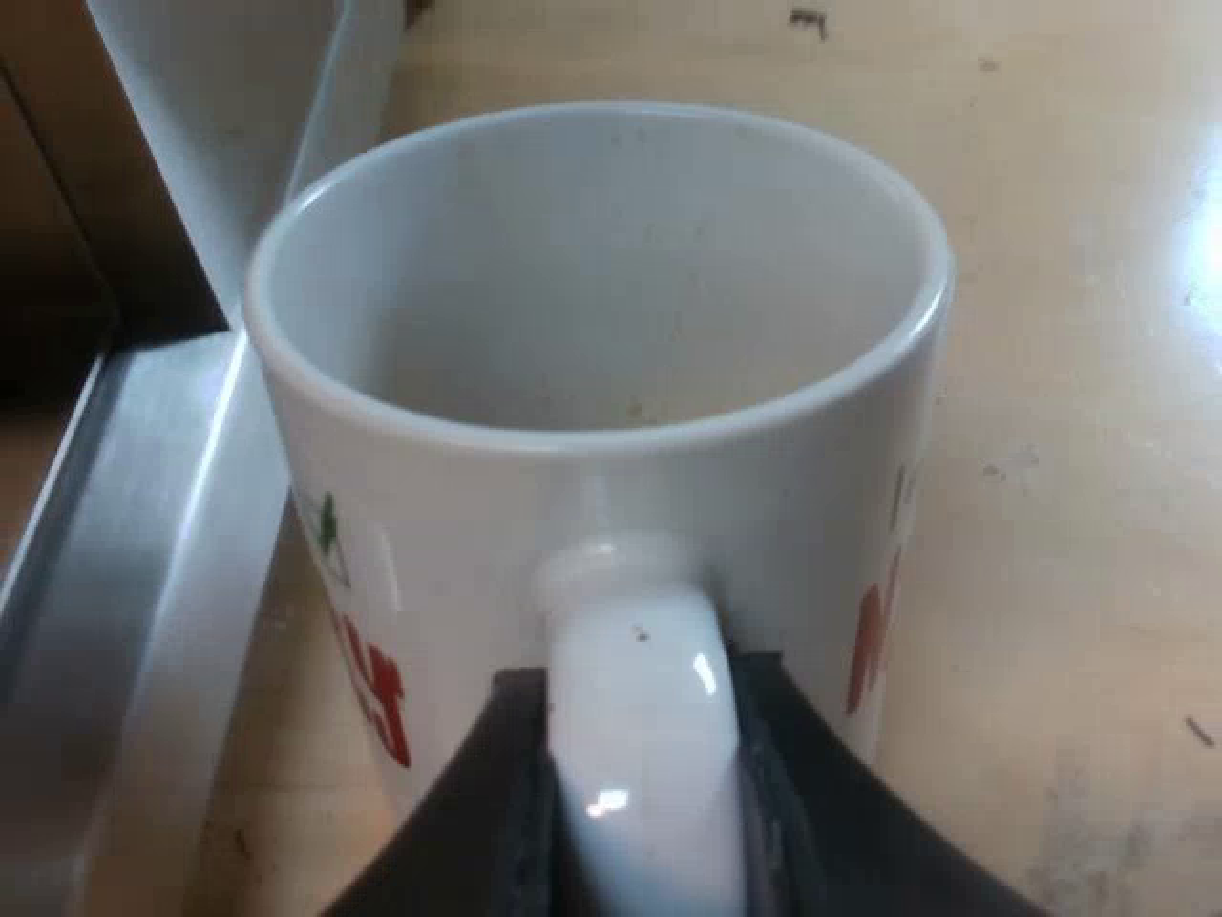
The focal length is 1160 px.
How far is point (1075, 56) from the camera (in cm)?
35.4
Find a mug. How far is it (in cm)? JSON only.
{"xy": [600, 354], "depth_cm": 18.4}
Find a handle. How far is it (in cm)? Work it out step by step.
Pixel: (642, 721)
Edge pixels: (548, 733), (736, 722)
Size in the image = sqrt((736 - 548)^2 + (733 - 722)^2) = 188 px
True size: about 1.5 cm
Depth = focal length * true size / size in the image = 1160 * 1.5 / 188 = 9.3 cm
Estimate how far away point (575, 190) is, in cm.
17.0
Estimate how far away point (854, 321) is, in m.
0.161
